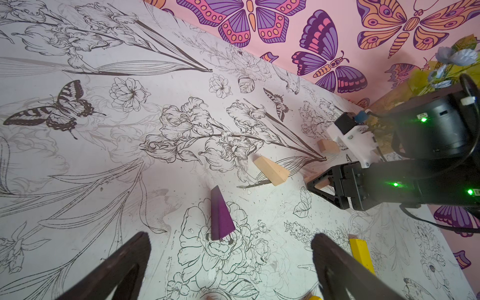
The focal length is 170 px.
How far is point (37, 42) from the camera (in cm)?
24.1
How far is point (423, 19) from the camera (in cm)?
46.2
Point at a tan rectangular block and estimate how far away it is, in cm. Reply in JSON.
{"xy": [277, 174], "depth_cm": 29.4}
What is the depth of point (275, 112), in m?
0.42
